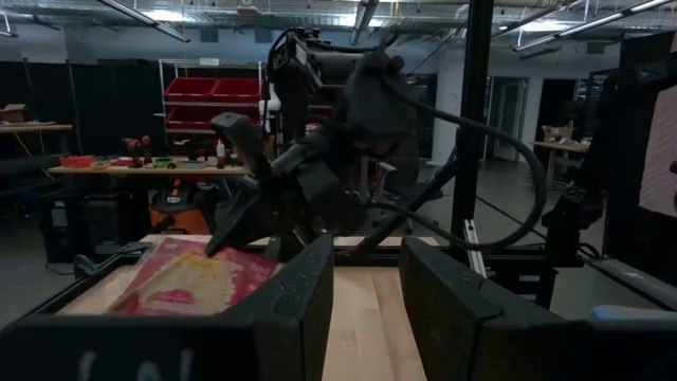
Quick one: depth of the spot at pixel column 105, row 129?
Roughly 399.7 cm
How much distance separates the camera from the spot at pixel column 536, row 107?
Roughly 496.1 cm
What distance is the spot at pixel column 97, row 107 from the camera at?
Roughly 400.3 cm
depth of the spot at pixel column 330, row 254
Roughly 9.3 cm
What's the distance from my viewpoint to the spot at pixel column 405, row 94?
Roughly 29.9 cm
